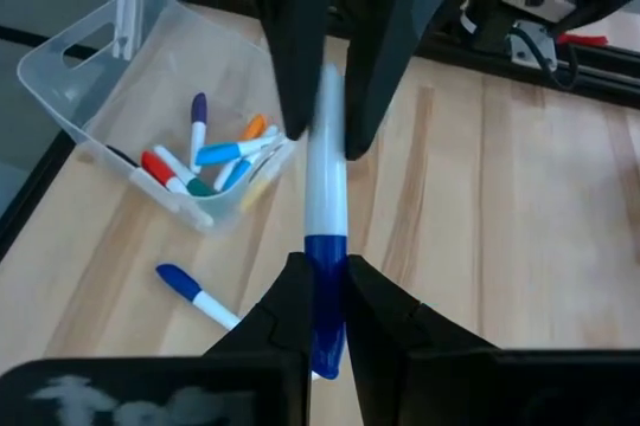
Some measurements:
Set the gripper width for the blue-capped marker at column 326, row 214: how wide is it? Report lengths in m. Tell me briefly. Maybe 0.011 m.
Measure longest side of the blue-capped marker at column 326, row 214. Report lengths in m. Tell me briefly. Estimated 0.087 m.
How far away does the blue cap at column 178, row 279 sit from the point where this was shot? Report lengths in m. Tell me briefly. Roughly 0.289 m from the viewpoint.
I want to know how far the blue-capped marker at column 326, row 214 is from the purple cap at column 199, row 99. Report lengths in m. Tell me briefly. They're about 0.302 m apart.
